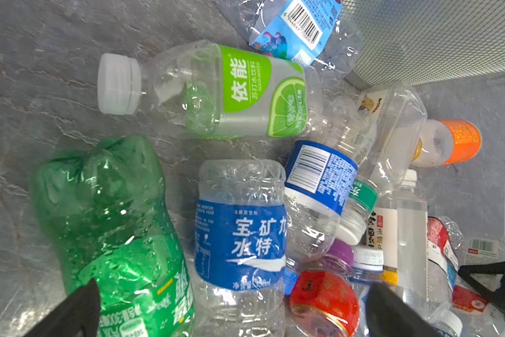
> Which way would a fan aimed from the blue-banded bottle at x=242, y=242 at the green bottle at x=117, y=234 push the air, left or right as seen by the camera?
left
> Suppose the picture is reflected across a vertical line. Would the green bottle at x=117, y=234 then sit to the left or right of the blue-banded bottle at x=242, y=242?
right
